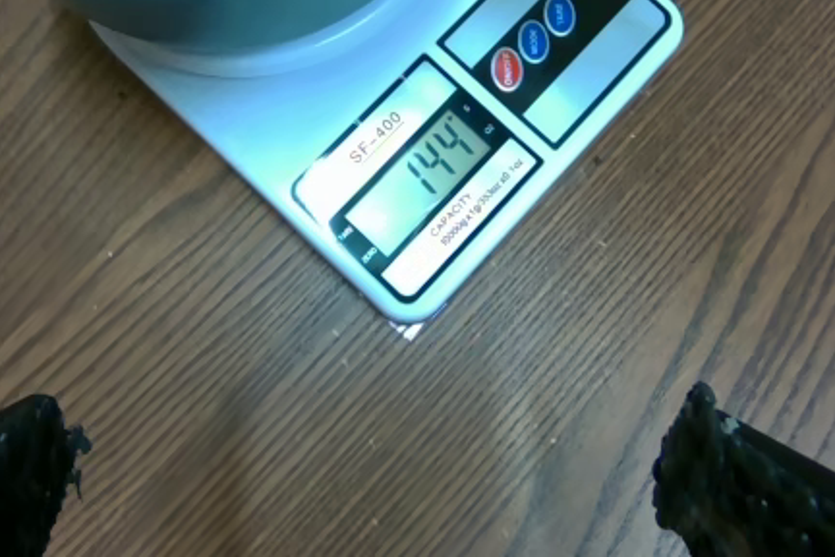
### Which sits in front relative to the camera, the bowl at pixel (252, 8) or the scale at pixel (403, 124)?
the bowl

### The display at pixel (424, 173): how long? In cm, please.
5.1 centimetres

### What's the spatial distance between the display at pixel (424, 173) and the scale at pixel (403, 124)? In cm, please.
1.8 centimetres

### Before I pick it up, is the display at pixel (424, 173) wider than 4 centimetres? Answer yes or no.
no

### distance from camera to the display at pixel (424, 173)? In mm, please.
212 millimetres

